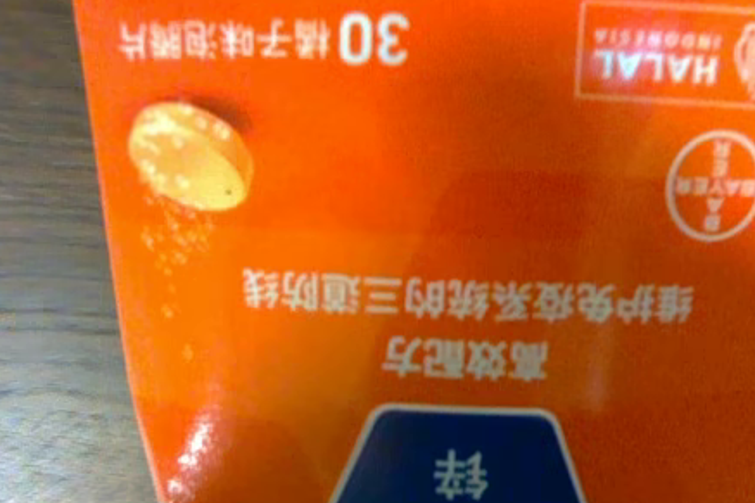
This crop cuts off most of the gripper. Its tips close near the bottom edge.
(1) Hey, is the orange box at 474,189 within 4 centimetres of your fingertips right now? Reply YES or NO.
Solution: NO
